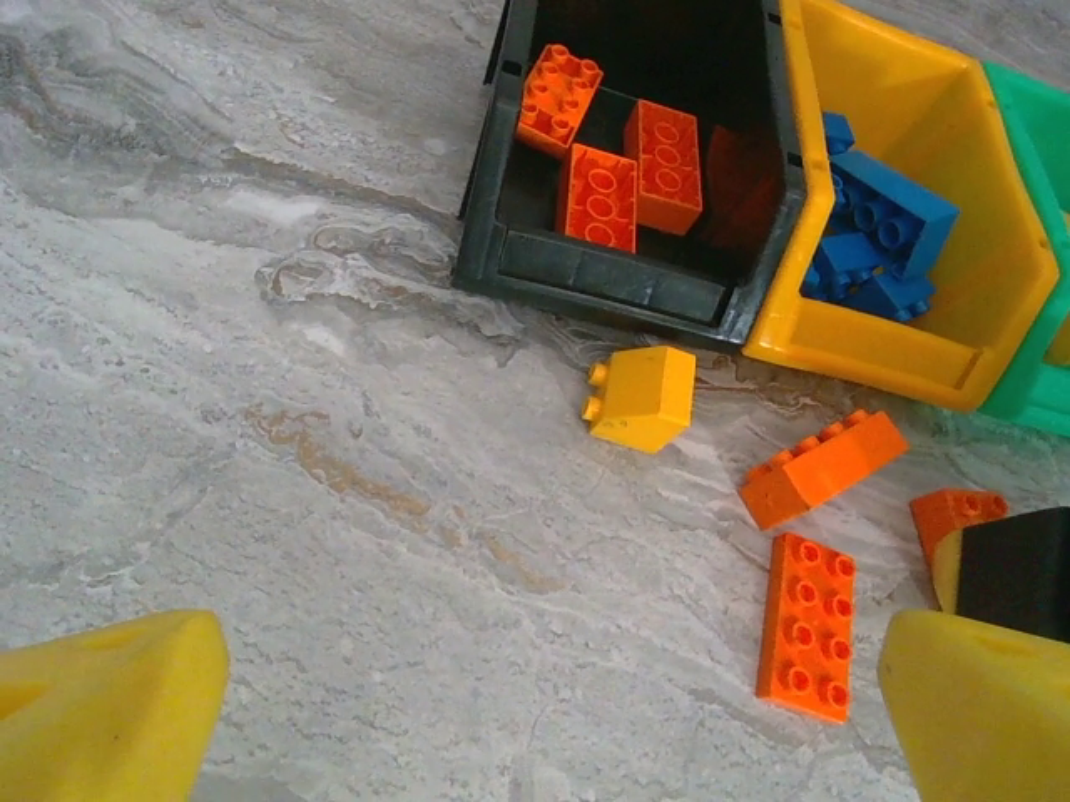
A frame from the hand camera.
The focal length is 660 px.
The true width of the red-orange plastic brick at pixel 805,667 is 3.3 centimetres.
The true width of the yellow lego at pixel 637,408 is 3.8 centimetres.
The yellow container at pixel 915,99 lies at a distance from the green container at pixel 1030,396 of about 16.7 centimetres.
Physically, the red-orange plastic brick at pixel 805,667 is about 6.1 centimetres in length.
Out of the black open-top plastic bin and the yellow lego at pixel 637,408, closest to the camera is the yellow lego.
